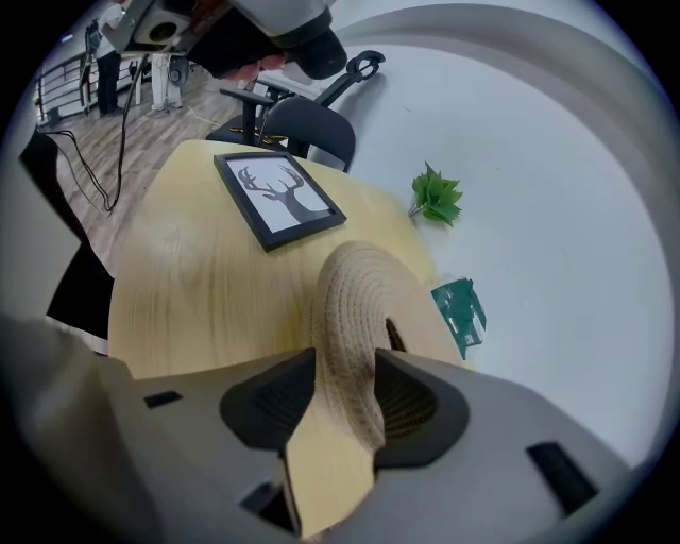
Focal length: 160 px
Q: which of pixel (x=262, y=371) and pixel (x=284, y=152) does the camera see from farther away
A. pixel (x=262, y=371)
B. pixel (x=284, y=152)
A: B
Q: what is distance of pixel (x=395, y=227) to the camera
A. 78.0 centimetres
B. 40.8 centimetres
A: B
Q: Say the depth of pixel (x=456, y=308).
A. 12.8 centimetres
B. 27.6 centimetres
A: B
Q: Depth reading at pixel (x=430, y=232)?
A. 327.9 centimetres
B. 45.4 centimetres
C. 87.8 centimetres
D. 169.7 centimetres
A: B
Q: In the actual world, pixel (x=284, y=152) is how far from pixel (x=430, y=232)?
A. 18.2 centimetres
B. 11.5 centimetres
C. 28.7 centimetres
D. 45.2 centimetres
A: D
